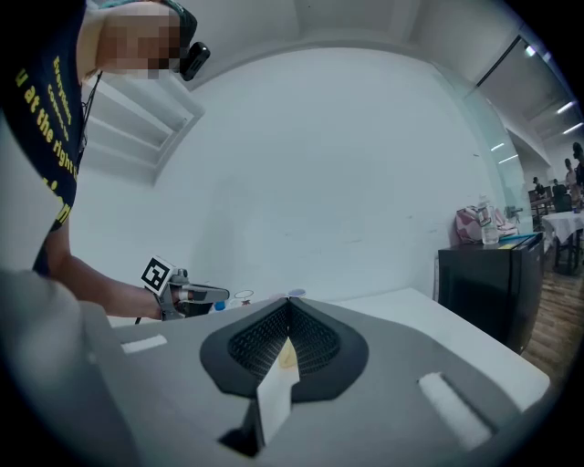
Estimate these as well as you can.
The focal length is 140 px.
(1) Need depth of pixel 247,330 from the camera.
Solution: 6.3 cm
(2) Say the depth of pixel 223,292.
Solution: 26.4 cm
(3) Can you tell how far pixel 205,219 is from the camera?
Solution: 64.8 cm
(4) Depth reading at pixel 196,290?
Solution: 23.2 cm
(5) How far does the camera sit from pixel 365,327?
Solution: 6.1 cm
